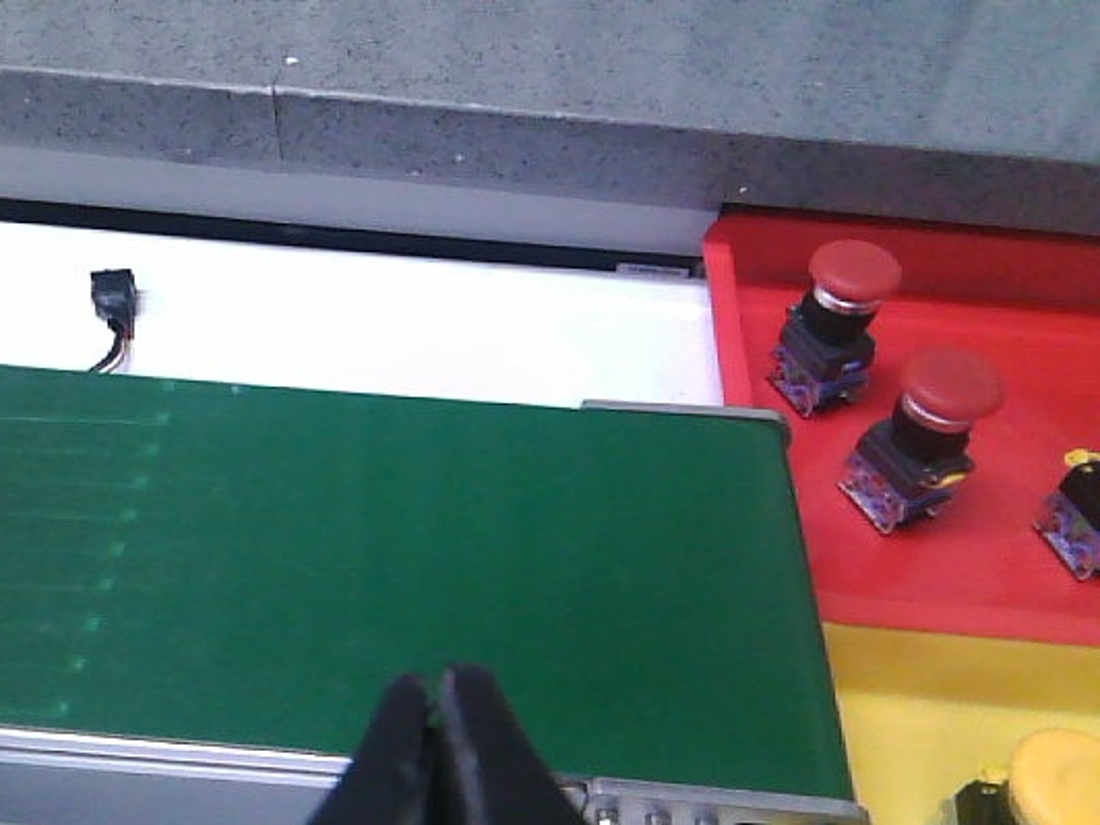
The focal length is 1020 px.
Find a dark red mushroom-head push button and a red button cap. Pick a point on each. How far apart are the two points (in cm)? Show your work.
Dark red mushroom-head push button: at (826, 350), depth ≈ 45.4 cm
Red button cap: at (854, 269), depth ≈ 43.2 cm
Offset across the image ≈ 3.1 cm
Depth offset = 45.4 − 43.2 = 2.2 cm
Straight-line distance = √(offset across the image² + depth offset²) = √(3.1² + 2.2²) = 3.8 cm
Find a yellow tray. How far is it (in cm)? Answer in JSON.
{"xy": [937, 704], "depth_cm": 38.3}
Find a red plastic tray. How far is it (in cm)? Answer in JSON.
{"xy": [1005, 294], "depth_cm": 52.7}
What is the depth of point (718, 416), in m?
0.386
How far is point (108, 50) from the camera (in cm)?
50.0
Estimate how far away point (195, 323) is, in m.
0.516
